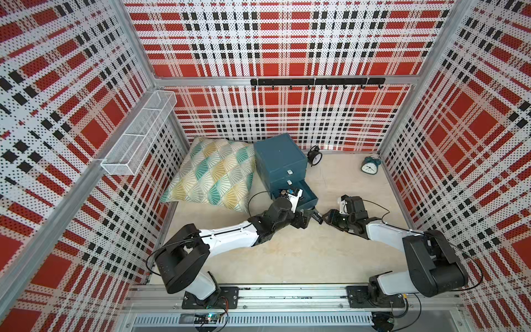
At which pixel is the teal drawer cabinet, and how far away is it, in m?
(281, 165), 0.874 m
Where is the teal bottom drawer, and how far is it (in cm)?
(308, 197), 102.2 cm
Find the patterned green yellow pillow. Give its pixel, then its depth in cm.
(216, 171), 94.4 cm
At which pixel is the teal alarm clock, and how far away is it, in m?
(370, 165), 1.104 m
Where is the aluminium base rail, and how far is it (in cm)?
(441, 311), 77.7 cm
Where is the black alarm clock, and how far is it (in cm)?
(314, 156), 112.1 cm
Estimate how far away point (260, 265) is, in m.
0.832
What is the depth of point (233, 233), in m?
0.545
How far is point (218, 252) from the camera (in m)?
0.498
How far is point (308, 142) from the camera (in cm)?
127.4
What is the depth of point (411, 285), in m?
0.503
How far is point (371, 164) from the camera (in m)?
1.097
